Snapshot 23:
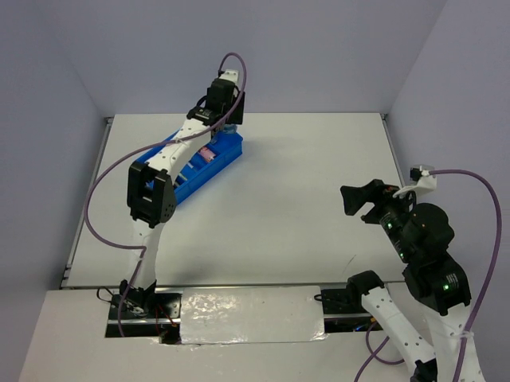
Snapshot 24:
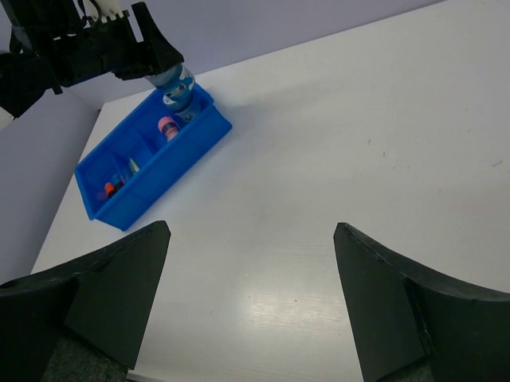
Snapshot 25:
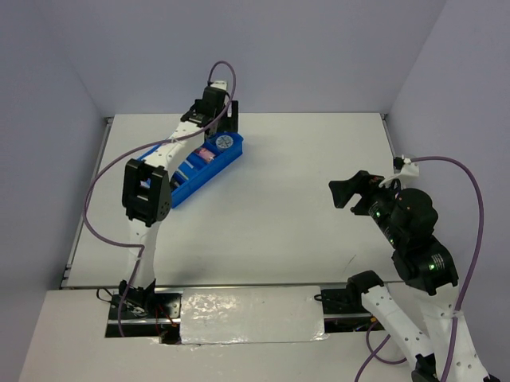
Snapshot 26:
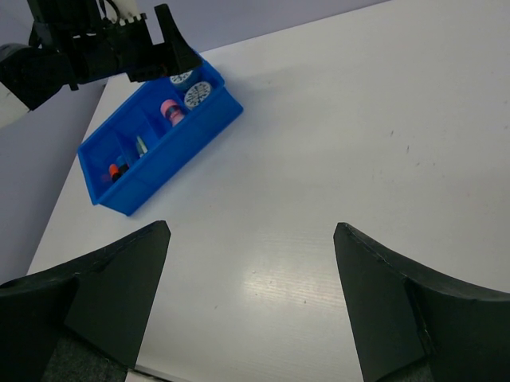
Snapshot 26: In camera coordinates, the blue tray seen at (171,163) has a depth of 628 millimeters.
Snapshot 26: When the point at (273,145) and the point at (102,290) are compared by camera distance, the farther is the point at (273,145).
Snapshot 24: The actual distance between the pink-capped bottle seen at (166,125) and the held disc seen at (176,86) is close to 127 millimeters.
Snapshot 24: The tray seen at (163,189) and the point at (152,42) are 305 millimeters apart.
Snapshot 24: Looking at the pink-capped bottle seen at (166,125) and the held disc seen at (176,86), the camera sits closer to the held disc.
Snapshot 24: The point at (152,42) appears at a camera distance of 472 millimeters.
